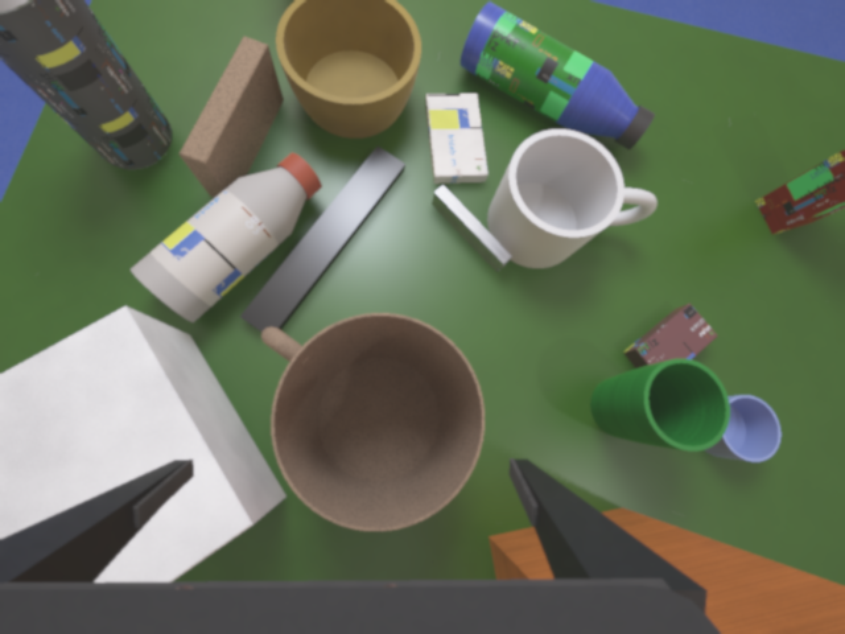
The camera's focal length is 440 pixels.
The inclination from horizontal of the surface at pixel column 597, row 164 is 89 degrees.
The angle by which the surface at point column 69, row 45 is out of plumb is 0 degrees.
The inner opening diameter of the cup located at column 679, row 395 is 1.8 in.
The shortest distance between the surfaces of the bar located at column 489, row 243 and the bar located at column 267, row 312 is 1.3 in.
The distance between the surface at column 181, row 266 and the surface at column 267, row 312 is 2.3 in.
